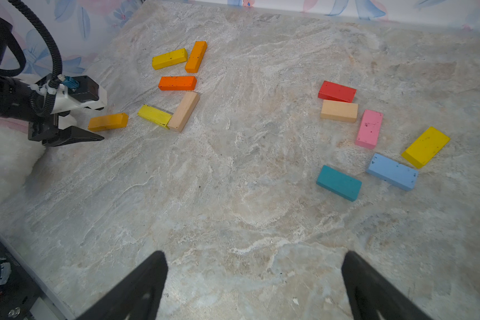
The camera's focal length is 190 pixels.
The short yellow block at pixel (x=430, y=142) sits on which side of the fingers, left or right?
right
How far apart are the fingertips and the pink block at pixel (x=371, y=121)? In centimetres, please. Round it.
around 31 cm
How far in the gripper's pointing direction does the short yellow block at pixel (x=430, y=142) lie beyond the fingertips? In centimetres, please. Round it.
around 21 cm
what's the side-to-side gap from the fingers to the blue block at pixel (x=334, y=180)
In centimetres, please. Round it.
right 12 cm
L/R offset to the red block at pixel (x=335, y=92) from the tips? In centimetres, please. Round it.
right 15 cm
